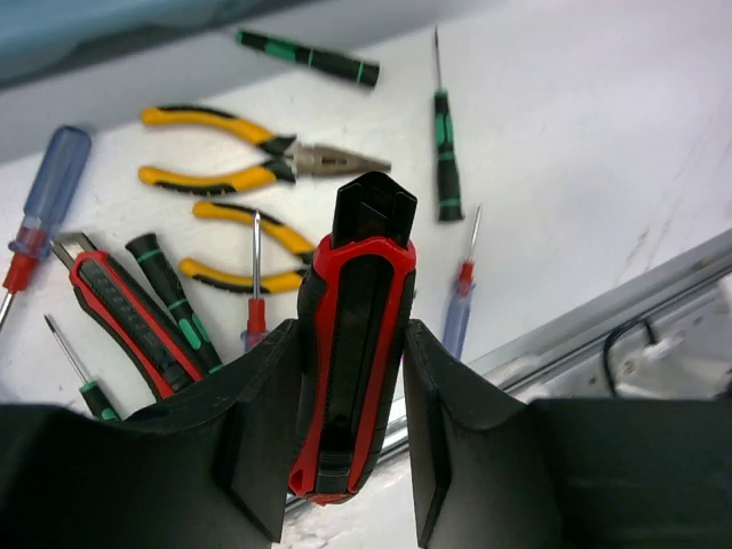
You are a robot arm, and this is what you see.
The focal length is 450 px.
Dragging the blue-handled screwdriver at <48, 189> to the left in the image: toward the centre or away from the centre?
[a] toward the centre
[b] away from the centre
b
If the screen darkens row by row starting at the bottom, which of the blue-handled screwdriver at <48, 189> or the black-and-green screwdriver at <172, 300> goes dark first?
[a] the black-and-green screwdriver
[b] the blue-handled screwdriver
a
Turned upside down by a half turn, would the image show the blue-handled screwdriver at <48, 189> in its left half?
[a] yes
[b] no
b
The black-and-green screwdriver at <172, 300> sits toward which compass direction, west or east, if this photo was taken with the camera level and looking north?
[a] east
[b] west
b
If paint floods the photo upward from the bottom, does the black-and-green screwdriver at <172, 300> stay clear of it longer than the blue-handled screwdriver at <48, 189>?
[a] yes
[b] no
b
